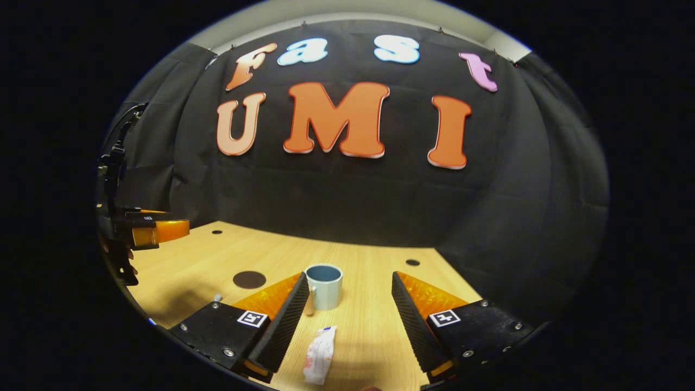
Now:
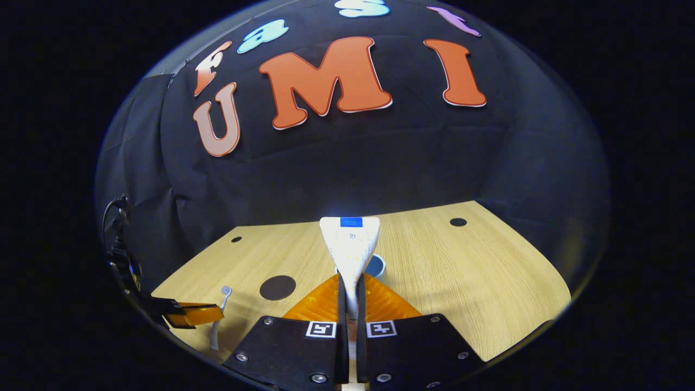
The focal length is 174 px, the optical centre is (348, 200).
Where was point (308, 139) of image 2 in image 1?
[307, 167]
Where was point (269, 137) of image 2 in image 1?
[276, 154]
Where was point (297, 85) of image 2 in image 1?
[314, 117]
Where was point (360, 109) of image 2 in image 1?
[356, 154]
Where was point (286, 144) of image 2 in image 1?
[288, 165]
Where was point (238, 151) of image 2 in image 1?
[245, 156]
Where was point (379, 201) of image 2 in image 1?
[351, 232]
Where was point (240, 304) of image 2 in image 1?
[212, 286]
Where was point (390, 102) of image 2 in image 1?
[381, 153]
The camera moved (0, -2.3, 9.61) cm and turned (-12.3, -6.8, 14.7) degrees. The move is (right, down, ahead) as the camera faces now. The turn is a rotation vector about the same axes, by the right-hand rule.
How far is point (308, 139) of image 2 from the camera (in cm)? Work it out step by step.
Same point in image 1: (307, 167)
Lens distortion: too large to triangulate
Depth ≈ 48.1 cm
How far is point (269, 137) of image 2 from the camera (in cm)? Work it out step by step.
Same point in image 1: (276, 154)
Lens distortion: too large to triangulate
Depth ≈ 48.4 cm
